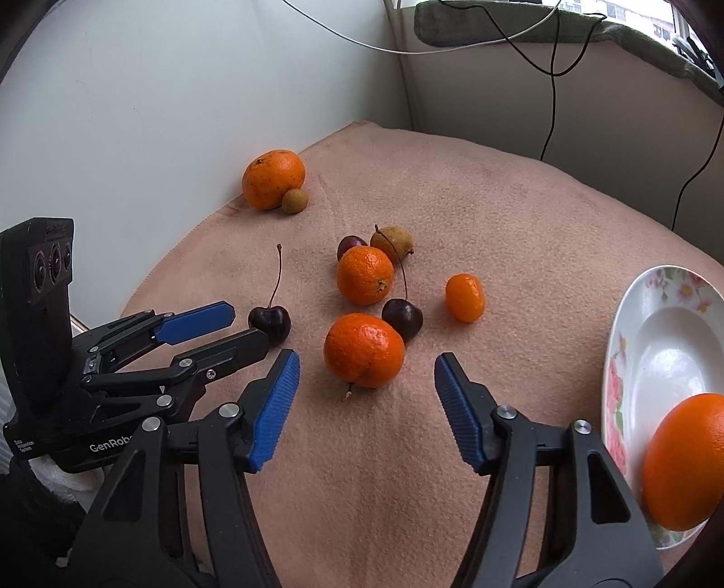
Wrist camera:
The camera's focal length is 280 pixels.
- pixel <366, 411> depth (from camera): 13.7 centimetres
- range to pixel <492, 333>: 14.9 centimetres
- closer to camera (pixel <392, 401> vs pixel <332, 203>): pixel <392, 401>
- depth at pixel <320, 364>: 16.1 centimetres
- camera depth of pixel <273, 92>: 27.2 centimetres
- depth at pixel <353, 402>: 14.2 centimetres
